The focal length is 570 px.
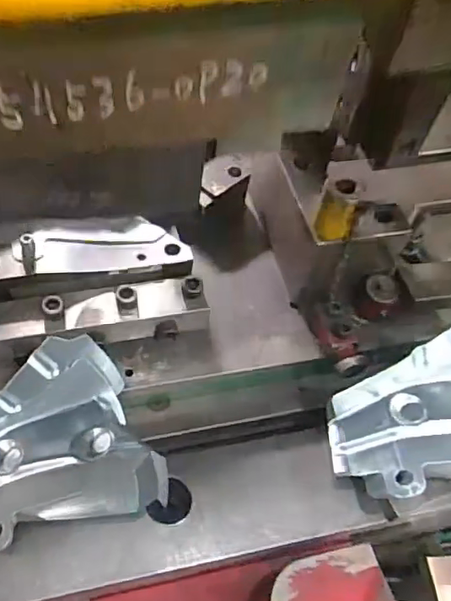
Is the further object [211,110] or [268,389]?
[268,389]

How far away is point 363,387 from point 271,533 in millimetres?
183

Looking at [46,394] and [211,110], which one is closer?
[211,110]

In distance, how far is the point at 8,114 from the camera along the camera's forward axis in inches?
14.48

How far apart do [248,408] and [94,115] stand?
391mm

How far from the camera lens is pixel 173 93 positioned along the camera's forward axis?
39.4 cm

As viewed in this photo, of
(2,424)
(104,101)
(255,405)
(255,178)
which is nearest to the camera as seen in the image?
(104,101)

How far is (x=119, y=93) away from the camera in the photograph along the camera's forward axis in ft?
1.251

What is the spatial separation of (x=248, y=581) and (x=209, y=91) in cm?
48.0

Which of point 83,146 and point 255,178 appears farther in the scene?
point 255,178

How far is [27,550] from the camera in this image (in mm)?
525

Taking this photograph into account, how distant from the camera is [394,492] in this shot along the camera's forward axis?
558 millimetres

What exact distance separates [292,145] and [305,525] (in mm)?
440

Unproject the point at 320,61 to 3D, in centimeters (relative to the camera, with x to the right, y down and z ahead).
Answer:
(6.0, -15.7, 40.3)

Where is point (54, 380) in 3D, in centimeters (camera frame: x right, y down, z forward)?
(-16.9, 7.8, 53.6)

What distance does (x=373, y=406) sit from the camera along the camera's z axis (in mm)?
613

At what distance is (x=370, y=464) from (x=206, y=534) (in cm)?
18.0

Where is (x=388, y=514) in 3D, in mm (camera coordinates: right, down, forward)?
(171, 230, 612)

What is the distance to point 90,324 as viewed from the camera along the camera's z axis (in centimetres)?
60.9

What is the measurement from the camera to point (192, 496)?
59.3 centimetres

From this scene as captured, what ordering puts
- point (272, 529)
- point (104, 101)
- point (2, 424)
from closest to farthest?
point (104, 101)
point (2, 424)
point (272, 529)

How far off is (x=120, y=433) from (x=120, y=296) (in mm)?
159

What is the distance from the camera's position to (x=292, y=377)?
67.2 cm
